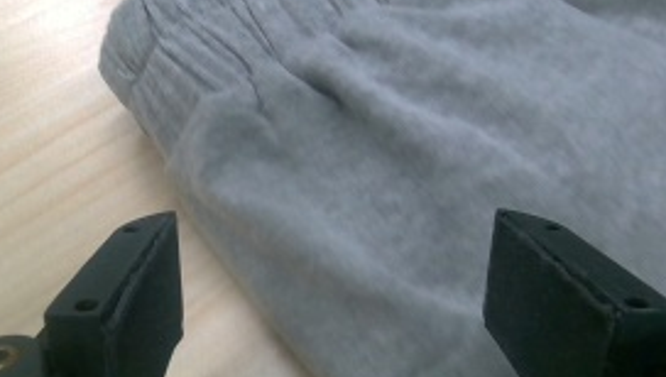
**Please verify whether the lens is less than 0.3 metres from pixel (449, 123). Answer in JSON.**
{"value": true}

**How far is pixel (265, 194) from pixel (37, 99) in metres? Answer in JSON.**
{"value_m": 0.102}

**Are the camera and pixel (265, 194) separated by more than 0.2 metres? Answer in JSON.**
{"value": false}

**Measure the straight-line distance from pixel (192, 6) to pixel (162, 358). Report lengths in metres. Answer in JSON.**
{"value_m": 0.104}

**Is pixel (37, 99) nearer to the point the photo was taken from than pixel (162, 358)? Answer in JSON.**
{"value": false}

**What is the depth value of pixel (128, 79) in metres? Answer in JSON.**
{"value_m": 0.152}

